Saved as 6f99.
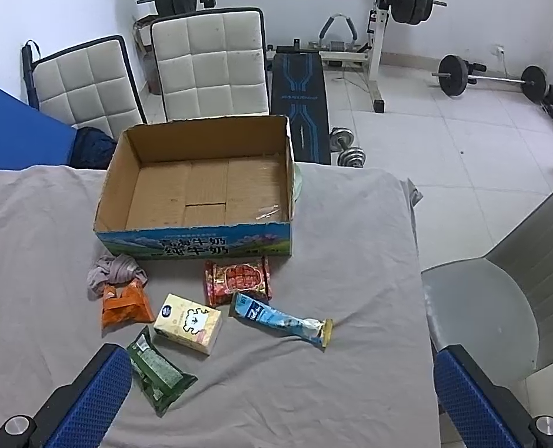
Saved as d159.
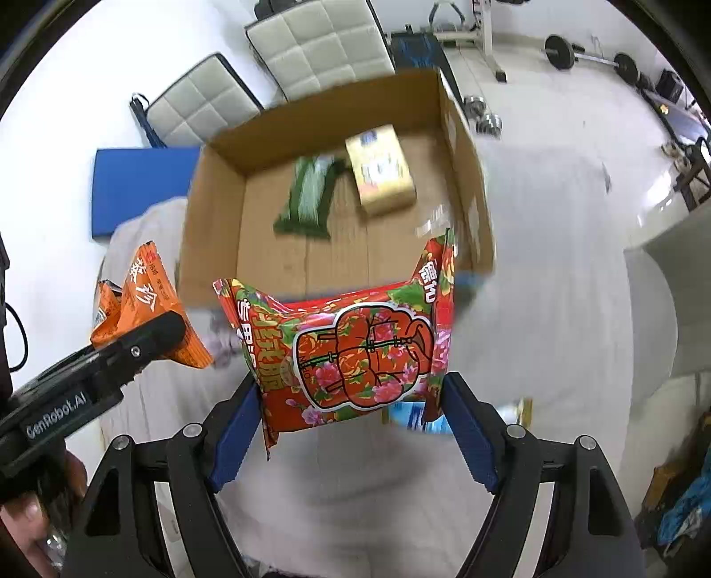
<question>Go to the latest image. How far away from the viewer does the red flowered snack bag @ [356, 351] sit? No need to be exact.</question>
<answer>100 mm</answer>
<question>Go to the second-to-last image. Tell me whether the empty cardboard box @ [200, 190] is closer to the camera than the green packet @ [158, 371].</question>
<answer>nope</answer>
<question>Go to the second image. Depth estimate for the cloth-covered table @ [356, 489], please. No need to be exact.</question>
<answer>284 mm</answer>
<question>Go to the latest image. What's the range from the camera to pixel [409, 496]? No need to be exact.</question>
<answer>264 mm</answer>
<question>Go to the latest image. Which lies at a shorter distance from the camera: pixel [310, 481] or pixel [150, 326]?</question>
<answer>pixel [150, 326]</answer>
